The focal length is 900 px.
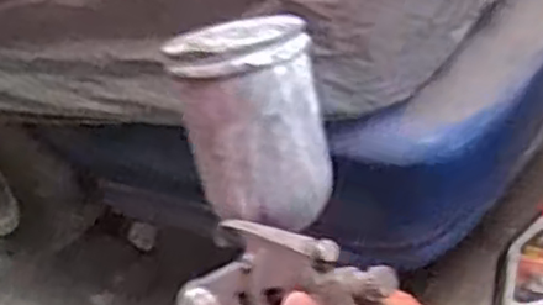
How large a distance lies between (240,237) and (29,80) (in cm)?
76.2

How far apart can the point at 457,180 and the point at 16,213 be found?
765 millimetres

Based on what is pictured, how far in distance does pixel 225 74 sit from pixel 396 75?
20.50 inches

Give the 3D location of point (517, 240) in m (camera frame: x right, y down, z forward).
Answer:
(0.427, 0.153, 1.529)

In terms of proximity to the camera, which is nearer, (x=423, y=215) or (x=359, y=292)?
(x=359, y=292)

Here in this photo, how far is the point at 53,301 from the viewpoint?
1.690m

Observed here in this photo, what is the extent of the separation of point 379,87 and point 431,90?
7.7 centimetres

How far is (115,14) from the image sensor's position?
1.029 m

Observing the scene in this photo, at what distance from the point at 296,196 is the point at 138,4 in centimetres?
53.9

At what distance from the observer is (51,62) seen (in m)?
1.132

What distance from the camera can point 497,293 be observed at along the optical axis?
1.531m

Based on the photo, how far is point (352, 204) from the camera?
3.688 ft

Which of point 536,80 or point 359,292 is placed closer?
point 359,292

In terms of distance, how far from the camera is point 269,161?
496 mm

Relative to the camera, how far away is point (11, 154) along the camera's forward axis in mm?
1395

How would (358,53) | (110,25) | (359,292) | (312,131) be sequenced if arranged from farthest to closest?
1. (110,25)
2. (358,53)
3. (312,131)
4. (359,292)

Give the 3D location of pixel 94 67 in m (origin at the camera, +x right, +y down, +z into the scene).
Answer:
(-0.212, -0.103, 1.103)

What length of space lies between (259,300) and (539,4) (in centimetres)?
78.1

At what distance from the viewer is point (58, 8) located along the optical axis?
107.7cm

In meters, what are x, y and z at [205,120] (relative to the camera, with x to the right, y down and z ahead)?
(-0.036, -0.018, 0.505)

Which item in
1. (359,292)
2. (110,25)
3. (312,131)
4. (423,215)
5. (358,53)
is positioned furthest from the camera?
(423,215)

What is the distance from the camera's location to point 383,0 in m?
0.890

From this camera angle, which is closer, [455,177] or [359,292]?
[359,292]
